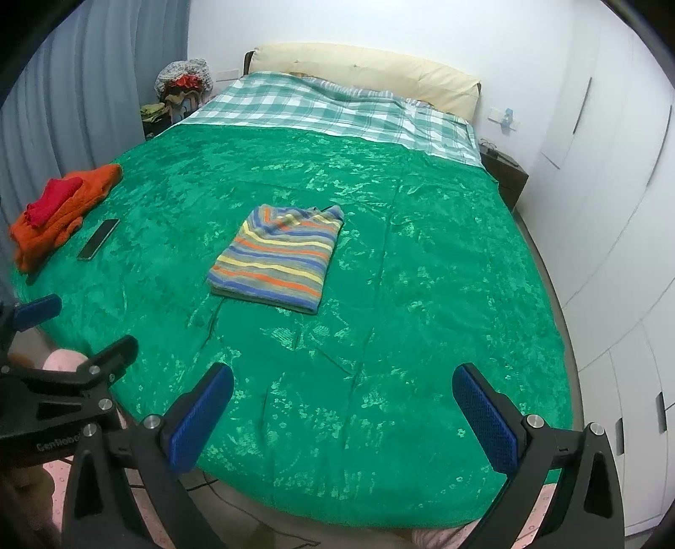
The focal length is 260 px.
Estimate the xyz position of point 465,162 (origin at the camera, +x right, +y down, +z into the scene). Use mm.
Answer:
(598, -603, 1053)

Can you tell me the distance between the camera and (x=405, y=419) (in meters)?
0.297

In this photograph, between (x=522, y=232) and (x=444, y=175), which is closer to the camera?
(x=444, y=175)

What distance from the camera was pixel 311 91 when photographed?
1327 mm

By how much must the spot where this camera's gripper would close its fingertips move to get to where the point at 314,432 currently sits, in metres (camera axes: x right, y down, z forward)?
(-0.034, 0.136, 0.149)

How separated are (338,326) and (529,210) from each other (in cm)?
205.0

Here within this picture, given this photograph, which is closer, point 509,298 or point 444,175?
point 509,298

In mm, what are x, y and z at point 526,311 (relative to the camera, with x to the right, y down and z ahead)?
(368, 48, 425)

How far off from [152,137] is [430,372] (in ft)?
8.096

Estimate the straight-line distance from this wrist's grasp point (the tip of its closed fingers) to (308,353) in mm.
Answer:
230

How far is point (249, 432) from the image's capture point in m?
0.266

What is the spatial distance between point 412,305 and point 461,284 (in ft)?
0.409

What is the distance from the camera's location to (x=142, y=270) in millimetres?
406

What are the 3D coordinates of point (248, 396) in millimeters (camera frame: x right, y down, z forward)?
(-117, 137, 296)

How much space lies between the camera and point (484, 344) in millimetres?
382

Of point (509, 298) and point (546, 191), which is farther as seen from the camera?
point (546, 191)

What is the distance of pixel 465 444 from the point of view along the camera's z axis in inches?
10.85

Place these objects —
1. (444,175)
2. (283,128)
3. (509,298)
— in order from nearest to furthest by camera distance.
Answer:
(509,298) < (444,175) < (283,128)

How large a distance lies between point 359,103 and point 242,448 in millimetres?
1721

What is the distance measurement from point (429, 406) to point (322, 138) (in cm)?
109.2

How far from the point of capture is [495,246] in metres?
0.562

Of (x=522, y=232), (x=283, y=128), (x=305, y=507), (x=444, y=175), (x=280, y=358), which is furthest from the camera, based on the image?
(x=522, y=232)

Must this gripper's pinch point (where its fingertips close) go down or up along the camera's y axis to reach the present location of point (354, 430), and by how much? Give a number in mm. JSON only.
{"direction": "down", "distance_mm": 137}

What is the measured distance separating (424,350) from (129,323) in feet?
1.579

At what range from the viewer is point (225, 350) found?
33.3 centimetres

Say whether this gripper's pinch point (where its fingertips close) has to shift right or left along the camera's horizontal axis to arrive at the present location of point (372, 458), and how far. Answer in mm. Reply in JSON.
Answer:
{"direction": "right", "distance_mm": 36}

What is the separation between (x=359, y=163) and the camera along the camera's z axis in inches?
32.55
